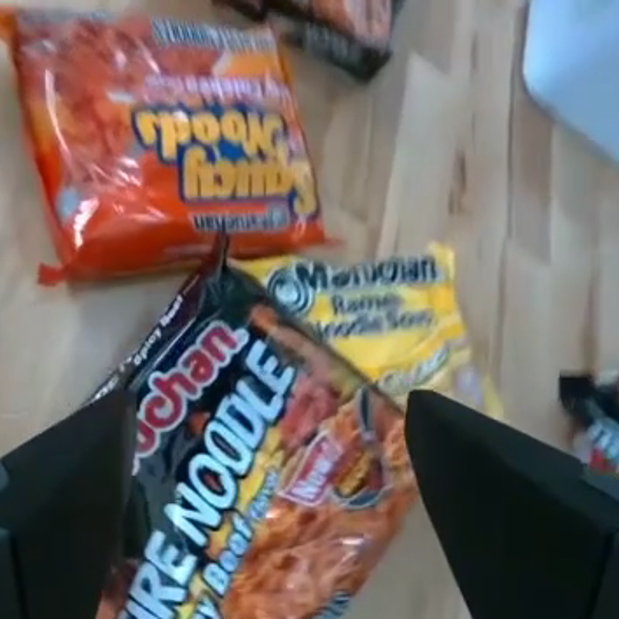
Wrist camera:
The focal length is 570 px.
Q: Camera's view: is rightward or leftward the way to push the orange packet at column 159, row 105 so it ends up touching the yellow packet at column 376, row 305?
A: rightward
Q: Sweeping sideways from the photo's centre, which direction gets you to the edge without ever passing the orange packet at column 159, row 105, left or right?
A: right
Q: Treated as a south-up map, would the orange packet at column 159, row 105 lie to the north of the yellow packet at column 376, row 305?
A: no
